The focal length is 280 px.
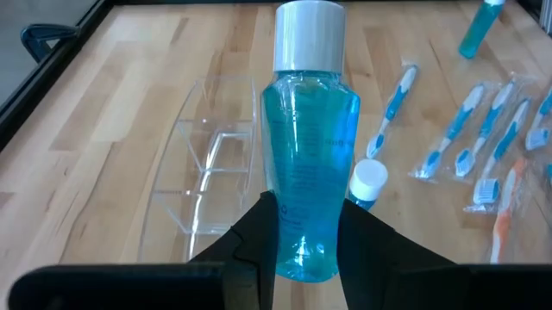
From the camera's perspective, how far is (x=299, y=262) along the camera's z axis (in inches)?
3.77

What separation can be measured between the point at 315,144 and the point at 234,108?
0.769 ft

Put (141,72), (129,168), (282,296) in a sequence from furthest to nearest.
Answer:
1. (141,72)
2. (129,168)
3. (282,296)

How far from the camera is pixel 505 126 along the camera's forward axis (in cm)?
28.8

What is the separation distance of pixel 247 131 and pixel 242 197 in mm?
76

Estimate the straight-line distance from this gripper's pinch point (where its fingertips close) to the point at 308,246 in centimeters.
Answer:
1.9

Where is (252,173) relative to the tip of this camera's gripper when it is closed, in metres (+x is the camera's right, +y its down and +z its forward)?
(-0.034, -0.004, 0.150)

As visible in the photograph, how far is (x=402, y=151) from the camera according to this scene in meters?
0.27

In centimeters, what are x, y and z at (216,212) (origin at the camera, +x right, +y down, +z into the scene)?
(-5.3, 4.7, 23.8)

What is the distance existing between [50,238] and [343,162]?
25.5 centimetres

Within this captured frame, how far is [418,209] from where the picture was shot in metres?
0.23

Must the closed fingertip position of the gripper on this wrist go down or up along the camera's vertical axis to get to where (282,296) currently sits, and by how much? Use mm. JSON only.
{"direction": "down", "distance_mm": 81}

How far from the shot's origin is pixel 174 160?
269 mm

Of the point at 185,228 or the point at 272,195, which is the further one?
the point at 185,228

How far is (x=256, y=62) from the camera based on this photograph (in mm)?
356

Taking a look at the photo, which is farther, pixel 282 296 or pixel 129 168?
pixel 129 168

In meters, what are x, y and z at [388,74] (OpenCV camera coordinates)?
(0.135, -0.101, 0.340)

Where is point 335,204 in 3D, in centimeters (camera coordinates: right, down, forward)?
(1.9, 1.6, 9.4)

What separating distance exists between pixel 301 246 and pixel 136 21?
455 millimetres

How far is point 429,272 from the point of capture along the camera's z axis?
0.05 metres

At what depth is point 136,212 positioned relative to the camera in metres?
0.24

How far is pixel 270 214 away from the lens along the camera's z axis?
86mm

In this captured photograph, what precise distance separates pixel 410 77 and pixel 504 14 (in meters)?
0.22

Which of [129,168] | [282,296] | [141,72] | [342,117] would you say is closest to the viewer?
[342,117]

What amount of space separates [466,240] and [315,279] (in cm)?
18.4

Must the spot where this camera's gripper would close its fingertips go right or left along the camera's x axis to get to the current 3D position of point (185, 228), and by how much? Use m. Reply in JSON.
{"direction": "left", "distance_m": 0.087}

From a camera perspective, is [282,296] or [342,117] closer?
[342,117]
